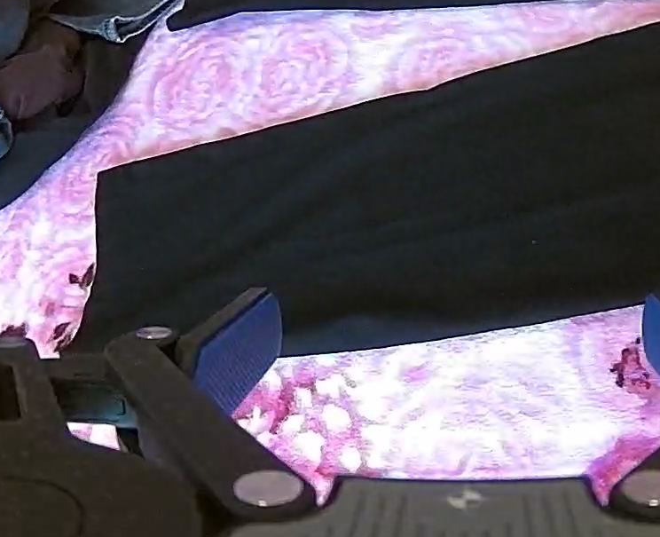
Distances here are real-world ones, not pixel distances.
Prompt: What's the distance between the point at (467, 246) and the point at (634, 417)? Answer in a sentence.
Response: The actual distance between the point at (467, 246) and the point at (634, 417) is close to 155 mm.

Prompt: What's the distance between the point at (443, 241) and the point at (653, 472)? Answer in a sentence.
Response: The actual distance between the point at (443, 241) and the point at (653, 472) is close to 377 mm.

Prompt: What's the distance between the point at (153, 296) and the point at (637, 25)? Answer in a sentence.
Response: The actual distance between the point at (153, 296) and the point at (637, 25) is close to 431 mm.

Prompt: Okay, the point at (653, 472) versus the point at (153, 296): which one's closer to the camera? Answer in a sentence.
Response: Between the point at (653, 472) and the point at (153, 296), the one that comes first in depth is the point at (653, 472).

